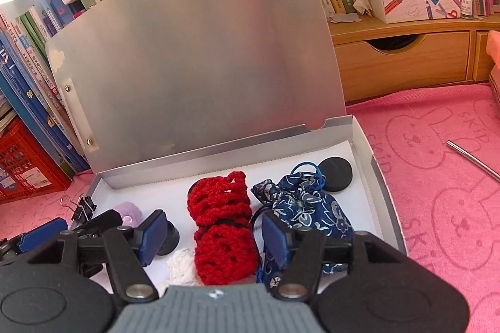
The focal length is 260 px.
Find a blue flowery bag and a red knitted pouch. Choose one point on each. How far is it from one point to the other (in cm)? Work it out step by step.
Blue flowery bag: pixel (304, 210), depth ≈ 17.1 cm
Red knitted pouch: pixel (221, 228), depth ≈ 17.3 cm
Offset in the image plane ≈ 5.8 cm
Depth offset = 17.3 - 17.1 = 0.2 cm
Total distance = √(offset in the image plane² + depth offset²) = √(5.8² + 0.2²) = 5.8 cm
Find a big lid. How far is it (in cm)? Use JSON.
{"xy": [199, 63], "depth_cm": 24.2}
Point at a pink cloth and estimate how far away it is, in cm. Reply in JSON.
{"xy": [437, 196], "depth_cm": 15.7}
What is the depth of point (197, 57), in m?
0.240
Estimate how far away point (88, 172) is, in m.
0.370
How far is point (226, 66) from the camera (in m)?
0.238
